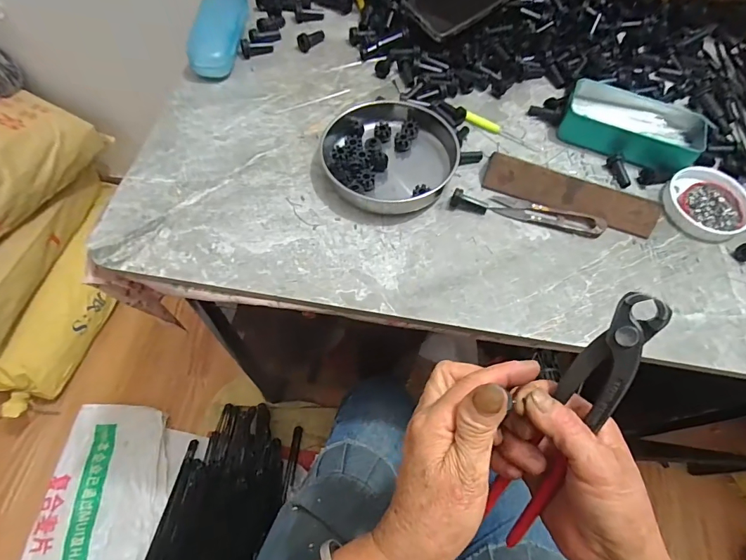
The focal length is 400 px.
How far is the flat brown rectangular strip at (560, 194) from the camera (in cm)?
41.6
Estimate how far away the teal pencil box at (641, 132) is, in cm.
45.7
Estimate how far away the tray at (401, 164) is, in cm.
42.1
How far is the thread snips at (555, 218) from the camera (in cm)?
41.6
